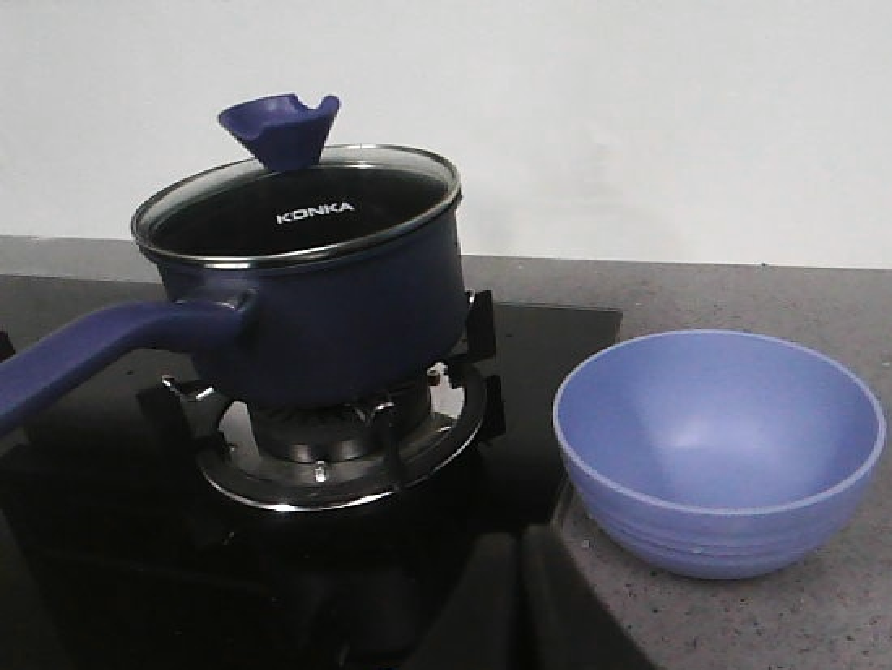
To sit in the horizontal centre of the image, should the bowl near column 722, row 450 move right or left? left
Pretend the robot grabs the bowl near column 722, row 450 and brings it to the pot near column 308, row 260. Does the gripper carry it left or right in the frame? left
Considering only the image's vertical axis, to reach the pot near column 308, row 260, which way does the bowl near column 722, row 450 need to move? up
